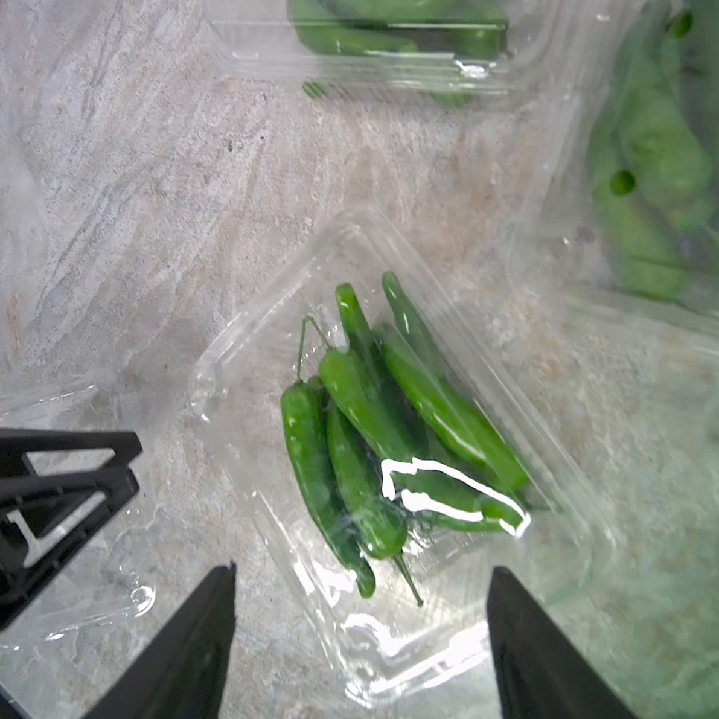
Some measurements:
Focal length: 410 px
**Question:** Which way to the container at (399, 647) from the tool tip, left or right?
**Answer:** Hmm, right.

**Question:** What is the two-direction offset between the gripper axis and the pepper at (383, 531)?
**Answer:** In gripper coordinates, pointing the fingers straight at the pepper at (383, 531) calls for a shift of 3 mm to the right and 70 mm down.

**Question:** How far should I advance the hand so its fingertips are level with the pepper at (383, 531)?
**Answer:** Approx. 78 mm.

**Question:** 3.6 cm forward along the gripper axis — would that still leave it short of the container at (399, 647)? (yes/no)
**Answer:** Yes.

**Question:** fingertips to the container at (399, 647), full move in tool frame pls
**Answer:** Move the gripper 14 mm to the right, 155 mm down and 76 mm forward.

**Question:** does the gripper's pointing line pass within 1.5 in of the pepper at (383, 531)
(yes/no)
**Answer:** No.

